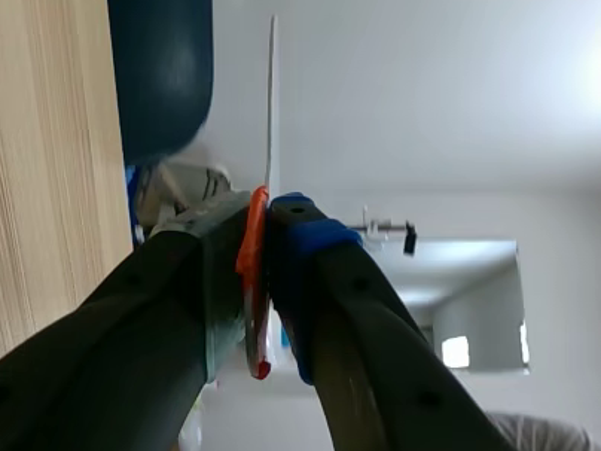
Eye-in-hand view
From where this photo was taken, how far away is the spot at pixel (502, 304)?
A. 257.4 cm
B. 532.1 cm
A.
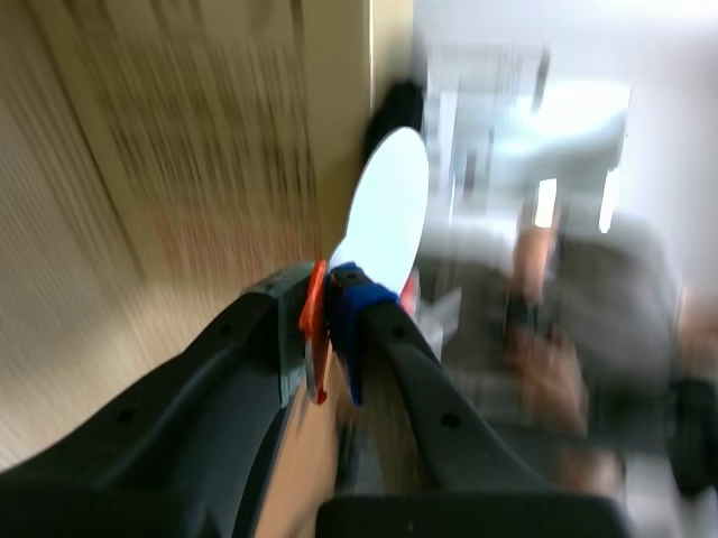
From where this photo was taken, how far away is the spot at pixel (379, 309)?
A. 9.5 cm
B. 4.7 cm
A.
